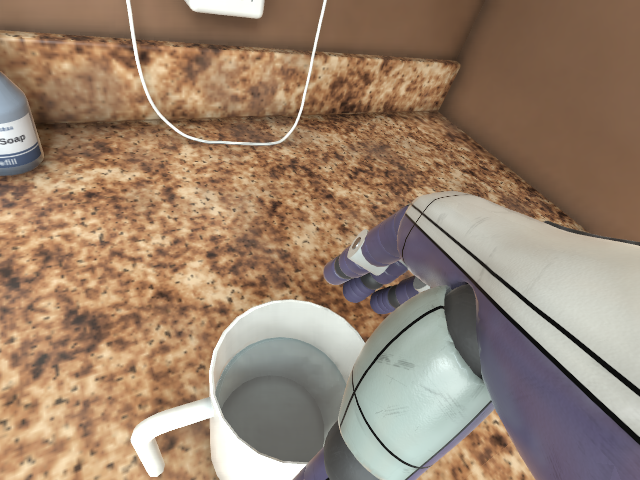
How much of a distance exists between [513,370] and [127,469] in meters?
0.27

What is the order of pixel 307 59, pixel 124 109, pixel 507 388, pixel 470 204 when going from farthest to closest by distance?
pixel 307 59 > pixel 124 109 > pixel 470 204 > pixel 507 388

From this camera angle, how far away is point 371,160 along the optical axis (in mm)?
584

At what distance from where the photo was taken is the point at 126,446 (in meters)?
0.25

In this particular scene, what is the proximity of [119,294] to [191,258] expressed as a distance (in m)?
0.07

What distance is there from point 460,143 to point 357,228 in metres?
0.37

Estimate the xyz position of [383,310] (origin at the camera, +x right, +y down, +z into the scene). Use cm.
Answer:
(3.5, 3.9, 20.6)

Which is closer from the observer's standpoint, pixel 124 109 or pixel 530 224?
pixel 530 224

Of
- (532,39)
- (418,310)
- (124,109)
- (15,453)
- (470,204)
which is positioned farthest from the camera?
(532,39)

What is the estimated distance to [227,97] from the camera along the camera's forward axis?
538 millimetres

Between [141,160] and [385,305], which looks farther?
[141,160]

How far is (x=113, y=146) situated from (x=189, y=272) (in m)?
0.22

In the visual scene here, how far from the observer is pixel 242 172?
1.581 feet

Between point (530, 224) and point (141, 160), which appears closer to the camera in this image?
point (530, 224)

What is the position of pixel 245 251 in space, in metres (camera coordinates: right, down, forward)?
(-0.078, 0.012, 0.390)

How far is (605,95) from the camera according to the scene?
0.55 metres

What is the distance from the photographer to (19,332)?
11.02 inches

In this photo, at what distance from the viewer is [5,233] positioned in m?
0.34

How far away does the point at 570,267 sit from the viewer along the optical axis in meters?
0.06

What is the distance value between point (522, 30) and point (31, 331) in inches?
30.40

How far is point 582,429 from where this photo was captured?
1.98 inches

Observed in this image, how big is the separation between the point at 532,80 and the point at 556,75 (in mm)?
38

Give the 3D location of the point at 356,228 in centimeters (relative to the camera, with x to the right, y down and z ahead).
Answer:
(4.5, -1.4, 46.1)
